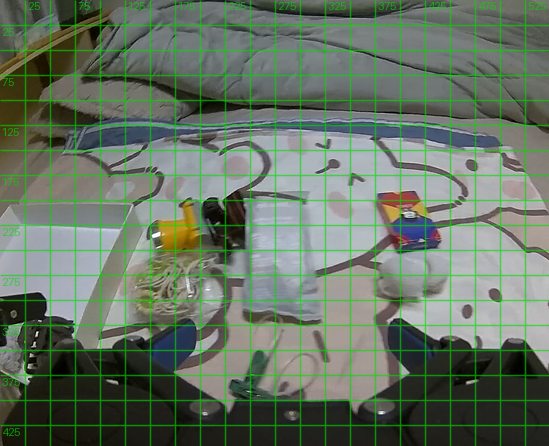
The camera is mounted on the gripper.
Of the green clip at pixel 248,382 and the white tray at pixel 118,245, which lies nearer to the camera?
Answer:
Pretty sure it's the green clip.
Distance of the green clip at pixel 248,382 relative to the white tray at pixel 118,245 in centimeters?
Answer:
Roughly 23.4 centimeters in a straight line.
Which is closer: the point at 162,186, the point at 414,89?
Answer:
The point at 162,186, by the look of it.
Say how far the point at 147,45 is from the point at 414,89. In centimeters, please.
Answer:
About 60.3 centimeters apart.
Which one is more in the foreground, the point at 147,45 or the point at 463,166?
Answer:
The closer one is the point at 463,166.
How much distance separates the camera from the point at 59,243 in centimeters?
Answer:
Approximately 39.5 centimeters.
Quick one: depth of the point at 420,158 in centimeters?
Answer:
Looks like 42.7 centimeters.
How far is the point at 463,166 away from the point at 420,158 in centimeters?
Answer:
About 8.2 centimeters.
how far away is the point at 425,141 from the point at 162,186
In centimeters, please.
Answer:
They're about 44.6 centimeters apart.
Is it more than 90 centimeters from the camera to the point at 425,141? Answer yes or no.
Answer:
no
